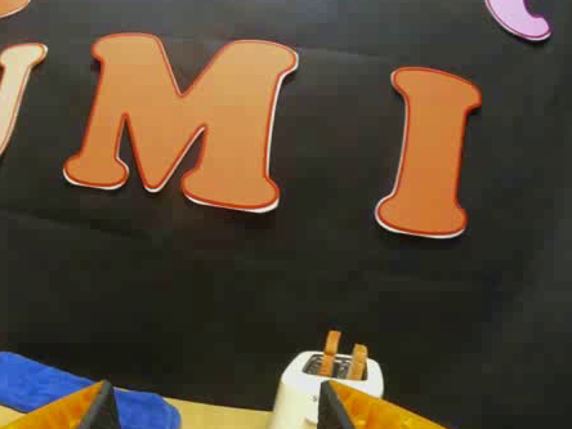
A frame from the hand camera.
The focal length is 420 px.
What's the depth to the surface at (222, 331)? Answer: roughly 60.2 centimetres
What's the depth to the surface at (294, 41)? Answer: roughly 61.9 centimetres
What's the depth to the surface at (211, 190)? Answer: roughly 60.3 centimetres
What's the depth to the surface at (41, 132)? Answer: roughly 61.2 centimetres
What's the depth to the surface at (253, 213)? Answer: roughly 60.1 centimetres
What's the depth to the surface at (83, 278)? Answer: roughly 59.8 centimetres
